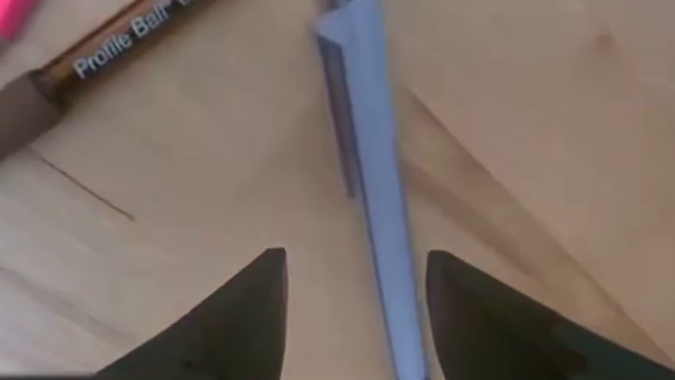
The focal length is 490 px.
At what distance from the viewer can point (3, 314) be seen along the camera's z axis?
0.376 feet

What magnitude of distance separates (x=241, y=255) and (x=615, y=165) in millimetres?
109

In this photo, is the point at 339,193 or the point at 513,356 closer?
the point at 513,356

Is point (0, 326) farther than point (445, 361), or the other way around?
point (0, 326)

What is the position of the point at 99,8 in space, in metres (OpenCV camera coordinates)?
(-0.049, -0.037, 0.098)

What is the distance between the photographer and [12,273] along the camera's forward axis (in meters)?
0.112

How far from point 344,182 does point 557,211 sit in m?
0.066

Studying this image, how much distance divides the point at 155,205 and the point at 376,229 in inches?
2.15

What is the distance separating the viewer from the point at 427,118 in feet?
0.407

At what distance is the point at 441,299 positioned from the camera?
9.5 centimetres

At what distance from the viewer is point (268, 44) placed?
10.9 centimetres

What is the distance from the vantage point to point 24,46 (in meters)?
0.097

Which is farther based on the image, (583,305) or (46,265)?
(583,305)

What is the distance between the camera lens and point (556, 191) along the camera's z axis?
0.464 feet

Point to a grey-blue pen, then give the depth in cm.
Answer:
[376,173], 12.0 cm

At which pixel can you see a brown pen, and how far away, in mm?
[49, 87], 96 mm

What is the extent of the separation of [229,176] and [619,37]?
107 millimetres

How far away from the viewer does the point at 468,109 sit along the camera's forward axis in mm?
126

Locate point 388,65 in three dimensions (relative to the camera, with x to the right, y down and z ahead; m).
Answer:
(0.012, -0.030, 0.117)
